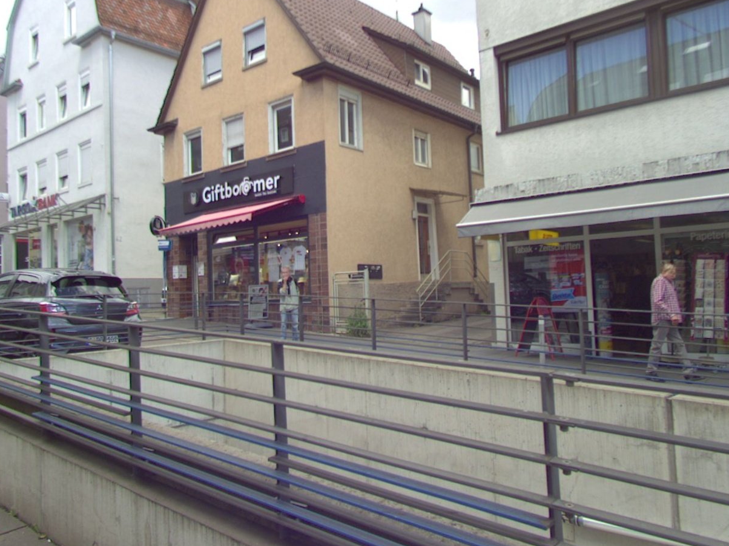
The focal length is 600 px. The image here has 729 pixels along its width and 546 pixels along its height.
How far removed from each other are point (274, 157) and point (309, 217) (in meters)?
2.18

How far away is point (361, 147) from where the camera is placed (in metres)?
16.7

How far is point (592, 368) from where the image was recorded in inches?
400

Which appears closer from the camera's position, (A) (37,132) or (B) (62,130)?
(B) (62,130)

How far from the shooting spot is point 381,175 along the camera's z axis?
685 inches

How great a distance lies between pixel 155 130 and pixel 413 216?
9072mm

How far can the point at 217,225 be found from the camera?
15.2 meters

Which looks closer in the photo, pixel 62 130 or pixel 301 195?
pixel 301 195

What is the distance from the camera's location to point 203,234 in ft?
60.7

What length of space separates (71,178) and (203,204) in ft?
29.9

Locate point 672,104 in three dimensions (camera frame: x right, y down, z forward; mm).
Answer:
(5216, -2802, 10662)

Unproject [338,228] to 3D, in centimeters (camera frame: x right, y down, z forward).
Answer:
(-69, -112, 1568)

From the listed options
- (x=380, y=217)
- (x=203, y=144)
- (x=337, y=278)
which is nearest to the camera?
(x=337, y=278)

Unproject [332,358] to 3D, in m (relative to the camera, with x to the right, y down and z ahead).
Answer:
(-0.62, 1.57, 11.39)

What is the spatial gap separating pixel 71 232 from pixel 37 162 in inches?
175

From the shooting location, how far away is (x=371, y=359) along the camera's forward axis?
11.2 m

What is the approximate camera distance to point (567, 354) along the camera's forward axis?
11.6 m

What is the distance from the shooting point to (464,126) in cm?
2099

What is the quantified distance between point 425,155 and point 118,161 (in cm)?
1189

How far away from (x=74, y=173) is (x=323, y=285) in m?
14.3

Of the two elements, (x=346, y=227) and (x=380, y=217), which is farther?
(x=380, y=217)

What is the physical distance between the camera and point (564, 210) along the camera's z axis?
1018 cm

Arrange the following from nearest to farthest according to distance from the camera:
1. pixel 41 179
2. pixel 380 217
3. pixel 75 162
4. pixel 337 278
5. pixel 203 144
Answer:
1. pixel 337 278
2. pixel 380 217
3. pixel 203 144
4. pixel 75 162
5. pixel 41 179
